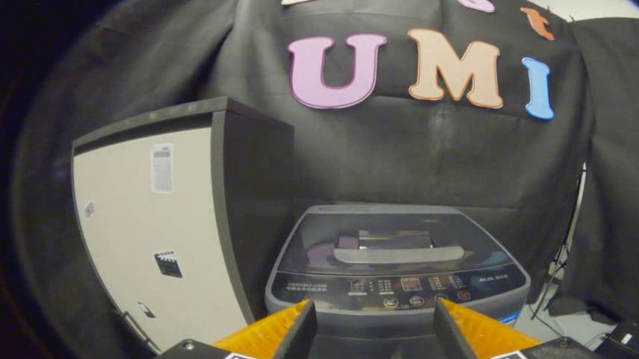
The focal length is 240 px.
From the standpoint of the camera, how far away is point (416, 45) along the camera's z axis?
0.28 metres

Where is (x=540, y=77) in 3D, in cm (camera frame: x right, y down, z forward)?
(35.1, -22.6, 25.6)

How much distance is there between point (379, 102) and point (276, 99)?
0.466 ft

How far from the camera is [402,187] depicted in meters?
0.33

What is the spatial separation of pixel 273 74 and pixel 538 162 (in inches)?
17.59

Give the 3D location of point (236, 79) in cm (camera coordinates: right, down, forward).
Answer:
(-13.6, -17.5, 33.3)

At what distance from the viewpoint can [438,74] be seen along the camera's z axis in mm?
289

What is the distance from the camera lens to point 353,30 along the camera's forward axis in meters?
0.29

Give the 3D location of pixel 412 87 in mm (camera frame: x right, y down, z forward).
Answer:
(116, -148, 296)

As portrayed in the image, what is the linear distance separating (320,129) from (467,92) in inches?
8.60

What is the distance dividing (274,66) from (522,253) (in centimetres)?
54.8

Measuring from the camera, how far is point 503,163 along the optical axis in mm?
296

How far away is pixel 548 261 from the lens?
0.985 feet

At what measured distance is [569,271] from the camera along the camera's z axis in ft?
0.95

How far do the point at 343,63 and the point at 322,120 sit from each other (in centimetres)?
9.9

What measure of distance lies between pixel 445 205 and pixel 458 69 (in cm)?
23.5

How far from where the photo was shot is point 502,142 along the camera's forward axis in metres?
0.29

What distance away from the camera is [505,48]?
0.853 ft
